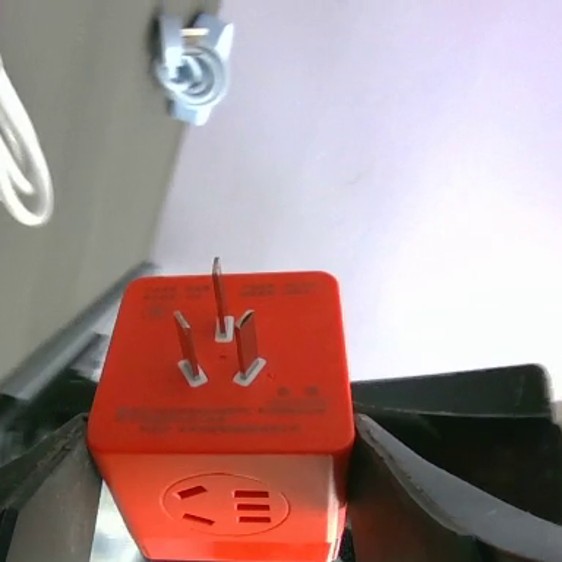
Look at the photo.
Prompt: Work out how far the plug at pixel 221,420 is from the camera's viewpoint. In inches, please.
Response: About 4.9 in.

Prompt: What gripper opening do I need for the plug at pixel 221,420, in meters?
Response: About 0.058 m.

